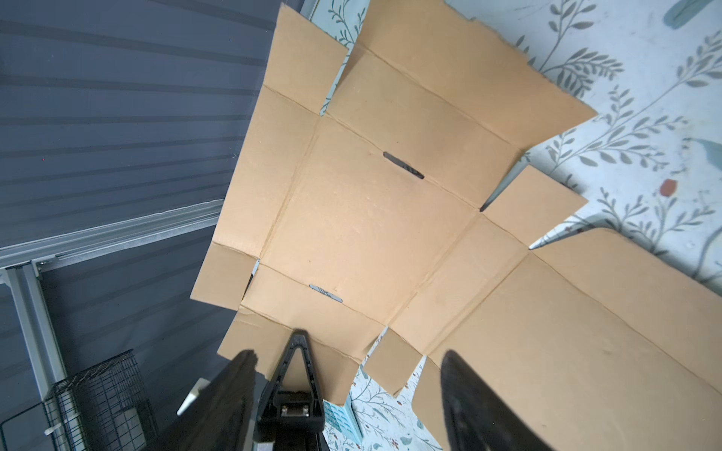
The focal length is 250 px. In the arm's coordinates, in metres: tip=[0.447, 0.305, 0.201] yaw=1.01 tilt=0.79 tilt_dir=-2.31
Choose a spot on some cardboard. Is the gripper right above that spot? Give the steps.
Cardboard: at (370, 218)
Where the gripper would land: (504, 230)
Gap right in the picture ≈ -0.098 m
Gap up in the picture ≈ 0.002 m
Picture right, in the arm's axes = (cos(yaw), sin(yaw)) = (cos(1.01), sin(1.01)) = (0.532, 0.847)
Picture up, in the arm's axes = (-sin(yaw), cos(yaw)) = (-0.847, 0.532)
Move = gap right · picture right + gap up · picture up = -0.098 · (0.532, 0.847) + 0.002 · (-0.847, 0.532) = (-0.054, -0.082) m
Target = tip + move = (0.447, 0.305) + (-0.054, -0.082) = (0.393, 0.223) m
Length of the move = √((-0.054)² + (-0.082)²) = 0.098 m
Lined up (within 0.02 m)? 0.098 ≥ 0.02, so no
